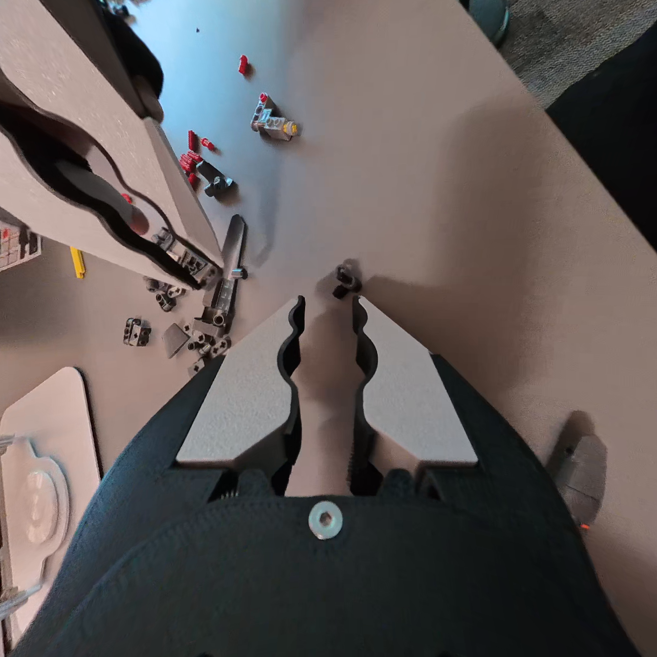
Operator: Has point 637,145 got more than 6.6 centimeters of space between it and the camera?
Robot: yes
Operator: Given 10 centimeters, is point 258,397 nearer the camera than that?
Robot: yes
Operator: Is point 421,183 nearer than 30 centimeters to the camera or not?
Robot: yes
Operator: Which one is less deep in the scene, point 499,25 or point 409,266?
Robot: point 409,266
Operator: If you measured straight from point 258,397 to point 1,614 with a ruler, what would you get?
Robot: about 36.1 centimeters
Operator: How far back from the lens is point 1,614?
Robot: about 22.7 centimeters
